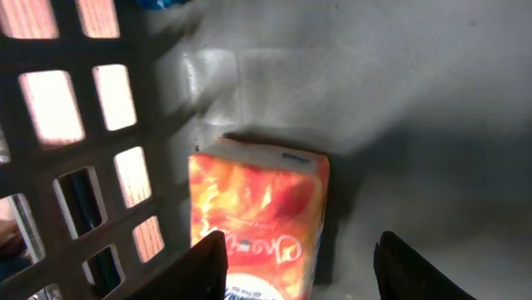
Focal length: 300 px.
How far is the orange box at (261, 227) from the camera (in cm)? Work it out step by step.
True span ≈ 5.1 cm
Edges: (192, 218), (318, 235)
Span in the image = sqrt((318 - 192)^2 + (235 - 218)^2) = 127 px
Distance from the camera = focal length * true span / span in the image = 300 * 5.1 / 127 = 12.0 cm
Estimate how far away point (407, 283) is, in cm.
6.6
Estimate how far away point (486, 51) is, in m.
0.102
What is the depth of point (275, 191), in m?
0.110
